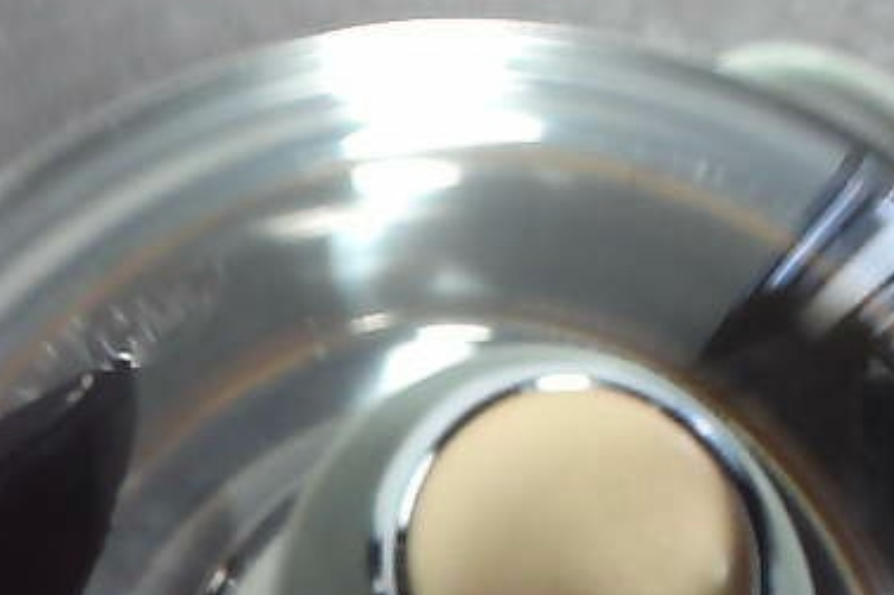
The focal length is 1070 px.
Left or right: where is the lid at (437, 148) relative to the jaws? From what I can see, left.
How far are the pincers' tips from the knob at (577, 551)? The knob at (577, 551) is 2.1 cm away.
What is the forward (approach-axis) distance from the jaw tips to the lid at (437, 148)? Approx. 9.6 cm.
